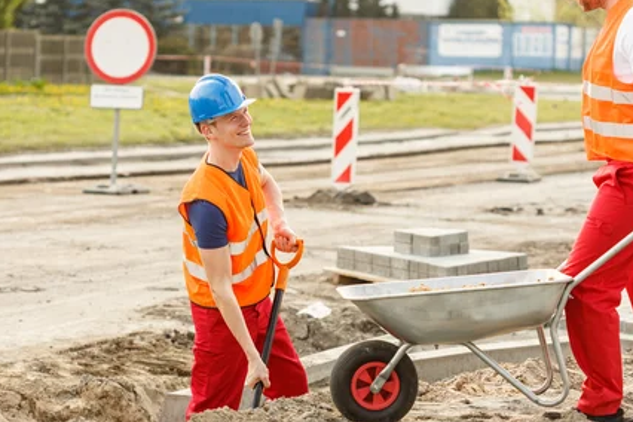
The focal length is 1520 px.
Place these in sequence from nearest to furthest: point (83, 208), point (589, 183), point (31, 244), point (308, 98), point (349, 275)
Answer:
point (349, 275) → point (31, 244) → point (83, 208) → point (589, 183) → point (308, 98)

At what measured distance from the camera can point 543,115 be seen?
37636mm

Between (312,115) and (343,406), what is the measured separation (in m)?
26.6

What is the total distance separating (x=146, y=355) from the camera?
8.80 m

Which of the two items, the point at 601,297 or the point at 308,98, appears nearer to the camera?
the point at 601,297

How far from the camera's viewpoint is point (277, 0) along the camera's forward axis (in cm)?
7050

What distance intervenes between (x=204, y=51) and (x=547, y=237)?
53935 mm

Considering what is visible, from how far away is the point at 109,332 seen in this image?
935 centimetres

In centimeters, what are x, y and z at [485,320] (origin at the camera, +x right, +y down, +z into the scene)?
(68, 44, 612)

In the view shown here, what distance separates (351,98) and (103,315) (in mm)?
8139

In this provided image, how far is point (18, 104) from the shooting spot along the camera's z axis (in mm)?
30988

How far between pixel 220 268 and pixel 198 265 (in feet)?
0.83

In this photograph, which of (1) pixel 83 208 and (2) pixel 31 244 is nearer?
(2) pixel 31 244

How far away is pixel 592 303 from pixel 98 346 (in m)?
3.55

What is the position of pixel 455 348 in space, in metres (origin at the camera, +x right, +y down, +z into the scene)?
(0.79, 0.78, 8.61)

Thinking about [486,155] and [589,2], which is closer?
[589,2]

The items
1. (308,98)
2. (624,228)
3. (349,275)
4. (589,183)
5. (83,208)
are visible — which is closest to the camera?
(624,228)

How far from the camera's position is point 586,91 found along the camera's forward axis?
6.35 meters

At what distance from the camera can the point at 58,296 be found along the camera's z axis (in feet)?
34.7

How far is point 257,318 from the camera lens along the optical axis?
6398 mm

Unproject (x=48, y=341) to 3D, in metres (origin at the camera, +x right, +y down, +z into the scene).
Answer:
(-1.59, 0.77, 9.00)

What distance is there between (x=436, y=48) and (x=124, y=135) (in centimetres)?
4213

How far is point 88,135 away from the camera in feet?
82.3
